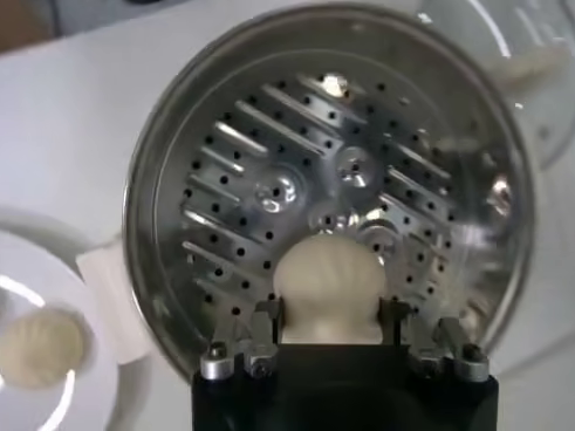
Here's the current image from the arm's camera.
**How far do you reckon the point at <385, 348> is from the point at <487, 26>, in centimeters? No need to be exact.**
My estimate is 51cm.

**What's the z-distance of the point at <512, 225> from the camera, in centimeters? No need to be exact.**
The point at <512, 225> sits about 29cm away.

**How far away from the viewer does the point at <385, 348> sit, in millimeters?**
The point at <385, 348> sits about 161mm away.

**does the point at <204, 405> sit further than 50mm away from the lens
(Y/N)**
Y

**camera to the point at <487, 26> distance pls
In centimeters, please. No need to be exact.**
Roughly 49cm.

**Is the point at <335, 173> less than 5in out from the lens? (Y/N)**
N

